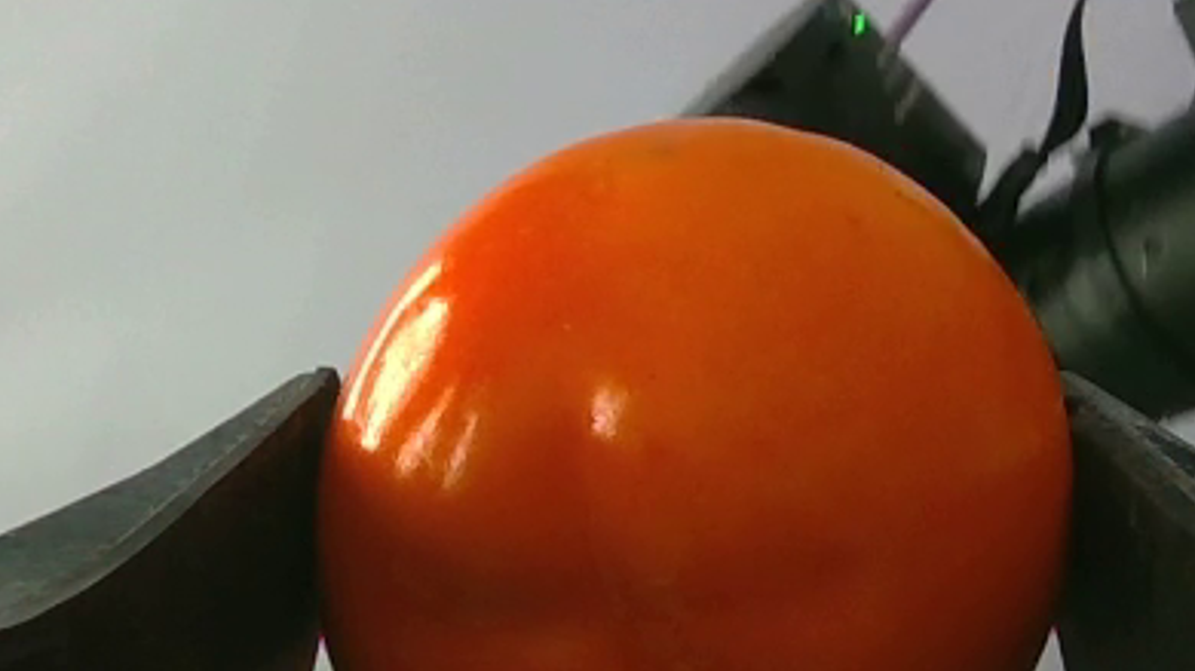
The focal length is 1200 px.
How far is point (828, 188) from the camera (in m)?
0.115
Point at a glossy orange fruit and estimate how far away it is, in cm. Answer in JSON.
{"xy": [700, 454], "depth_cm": 10.2}
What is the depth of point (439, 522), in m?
0.105
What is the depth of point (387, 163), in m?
0.745
